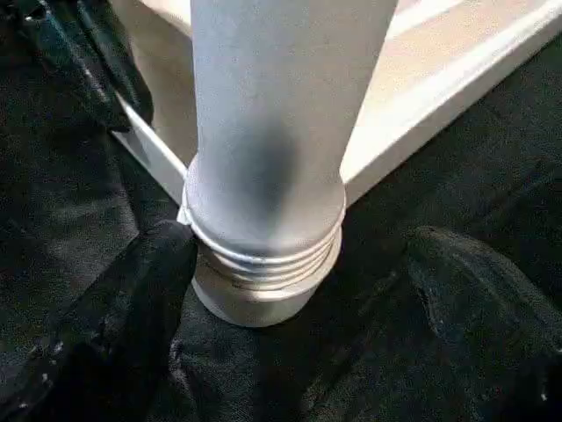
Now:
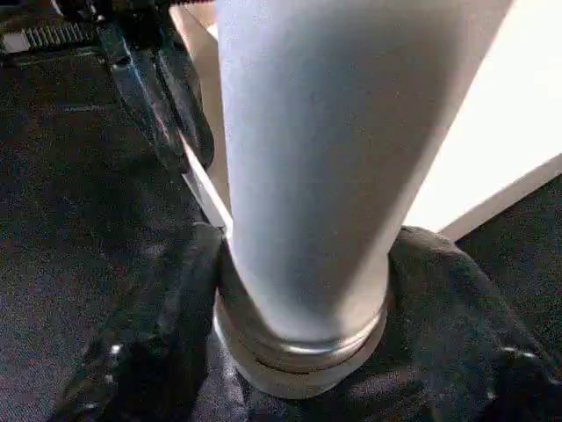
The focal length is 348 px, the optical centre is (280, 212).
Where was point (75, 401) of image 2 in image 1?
on the gripper
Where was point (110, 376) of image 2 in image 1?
on the gripper
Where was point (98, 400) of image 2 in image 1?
on the gripper
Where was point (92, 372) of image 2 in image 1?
on the gripper
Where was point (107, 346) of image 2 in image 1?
on the gripper
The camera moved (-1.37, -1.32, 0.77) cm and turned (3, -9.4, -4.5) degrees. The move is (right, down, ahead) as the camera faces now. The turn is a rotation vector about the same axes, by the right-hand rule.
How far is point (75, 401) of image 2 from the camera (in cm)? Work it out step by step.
In image 1: it moves with the camera, so can't triangulate
Estimated depth ~ 5.4 cm
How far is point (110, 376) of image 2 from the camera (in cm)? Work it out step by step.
In image 1: it moves with the camera, so can't triangulate
Estimated depth ~ 5.7 cm
